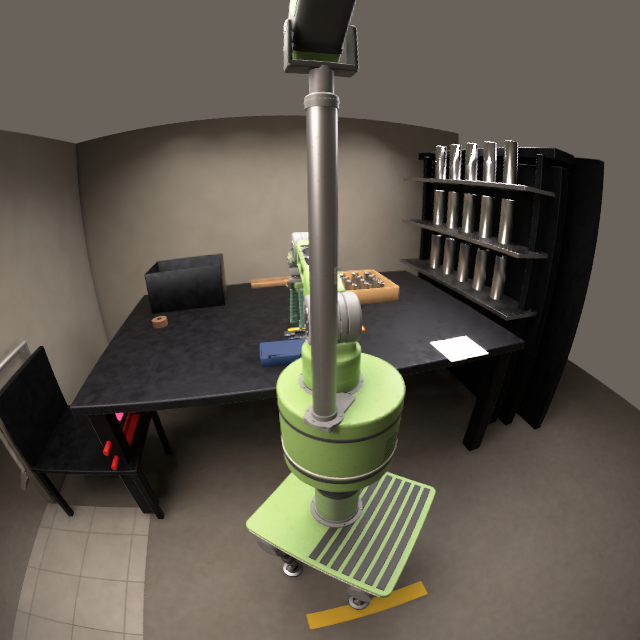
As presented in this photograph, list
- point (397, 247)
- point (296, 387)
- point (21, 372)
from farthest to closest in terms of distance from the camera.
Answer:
1. point (397, 247)
2. point (21, 372)
3. point (296, 387)

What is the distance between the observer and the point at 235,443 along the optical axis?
206.1cm

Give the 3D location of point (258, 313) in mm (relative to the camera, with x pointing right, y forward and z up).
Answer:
(-378, 1962, 40)

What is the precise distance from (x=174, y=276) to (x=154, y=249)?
90.7cm

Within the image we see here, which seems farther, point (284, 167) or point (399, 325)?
point (284, 167)

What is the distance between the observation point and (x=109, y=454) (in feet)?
4.05

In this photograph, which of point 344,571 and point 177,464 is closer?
point 344,571

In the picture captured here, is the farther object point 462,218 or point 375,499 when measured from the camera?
point 462,218

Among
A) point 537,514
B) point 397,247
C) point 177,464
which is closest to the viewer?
point 537,514

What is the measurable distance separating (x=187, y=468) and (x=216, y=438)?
329mm

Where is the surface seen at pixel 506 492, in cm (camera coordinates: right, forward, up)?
(114.0, 155.2, -105.5)

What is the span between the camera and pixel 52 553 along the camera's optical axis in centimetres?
102.3

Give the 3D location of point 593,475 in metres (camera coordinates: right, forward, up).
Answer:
(1.894, 1.482, -1.077)

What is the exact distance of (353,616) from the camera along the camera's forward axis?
995mm

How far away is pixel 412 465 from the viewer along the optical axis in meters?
1.86

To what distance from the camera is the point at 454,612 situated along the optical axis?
37.32 inches

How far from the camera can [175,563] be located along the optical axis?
119.7 centimetres

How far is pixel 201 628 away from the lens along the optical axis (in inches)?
35.21

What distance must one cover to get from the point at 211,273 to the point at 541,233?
207.4 centimetres

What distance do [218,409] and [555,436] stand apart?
265.2 cm

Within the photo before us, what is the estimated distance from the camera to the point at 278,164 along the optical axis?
8.419ft

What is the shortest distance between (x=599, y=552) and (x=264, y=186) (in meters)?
3.60

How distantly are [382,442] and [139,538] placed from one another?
1542mm
